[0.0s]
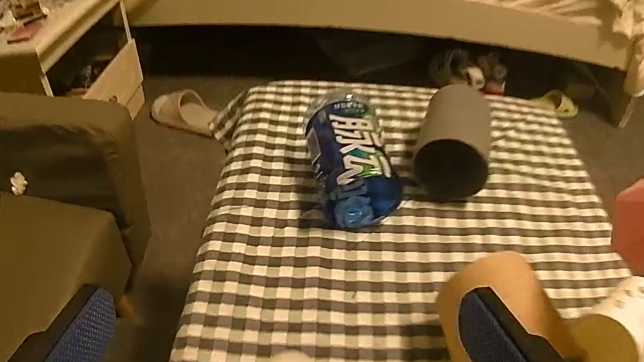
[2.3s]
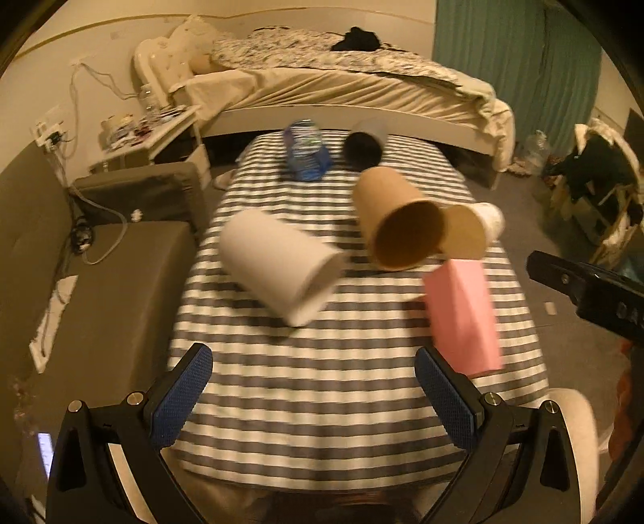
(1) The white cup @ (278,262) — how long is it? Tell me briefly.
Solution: I'd say 11.6 cm.
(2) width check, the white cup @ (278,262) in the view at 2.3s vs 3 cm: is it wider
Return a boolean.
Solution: true
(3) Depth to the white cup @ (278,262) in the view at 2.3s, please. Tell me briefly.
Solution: The camera is 17.6 cm from the white cup @ (278,262) in the view at 2.3s.
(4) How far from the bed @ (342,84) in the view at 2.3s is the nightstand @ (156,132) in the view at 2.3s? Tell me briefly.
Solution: Approximately 85.0 cm.
